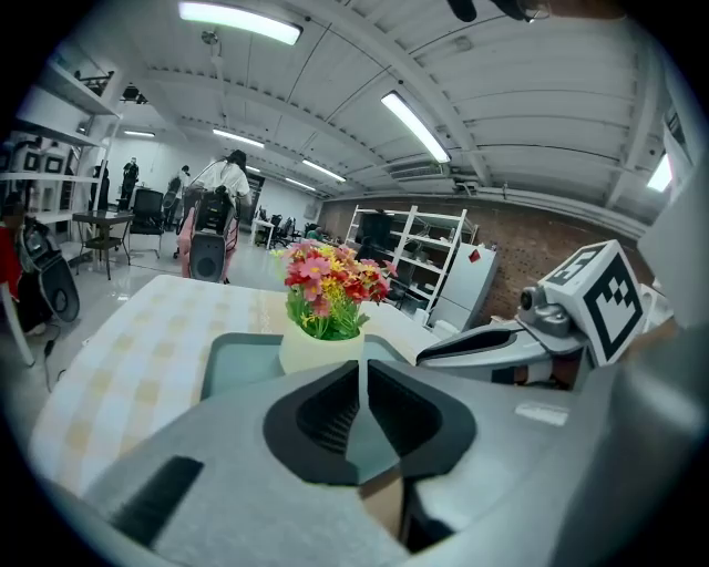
What's the z-distance of the pot at 316,349 from the camera, in m? Digits only.
0.19
What's the z-distance of the spot at 449,271 from the camera, in m? Digits only.
2.49
What's the z-distance of the spot at 382,244 from the camera, in m? Digits only.
3.10
What's the z-distance of the spot at 403,213 from the camera, in m? Digits only.
3.04
What's the z-distance of the spot at 509,292 from the camera, in m? Digits only.
2.06
What's the z-distance of the spot at 402,199 from the camera, in m? Digits only.
3.97
Are the camera and the spot at 469,298 separated by more than 4.6 m?
nope
